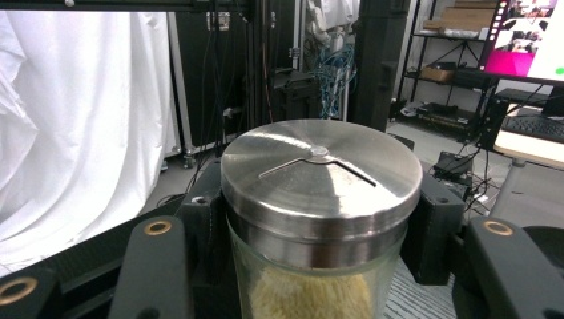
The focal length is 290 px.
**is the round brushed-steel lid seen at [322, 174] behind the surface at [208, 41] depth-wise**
Nope.

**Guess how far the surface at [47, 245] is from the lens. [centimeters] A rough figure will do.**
Approximately 131 cm.

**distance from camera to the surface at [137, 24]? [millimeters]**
Approximately 1399 mm.

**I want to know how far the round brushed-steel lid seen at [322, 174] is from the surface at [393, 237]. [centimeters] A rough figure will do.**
Approximately 2 cm.

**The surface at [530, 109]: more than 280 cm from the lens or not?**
Nope.

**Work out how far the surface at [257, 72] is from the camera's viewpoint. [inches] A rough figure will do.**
Approximately 47 in.

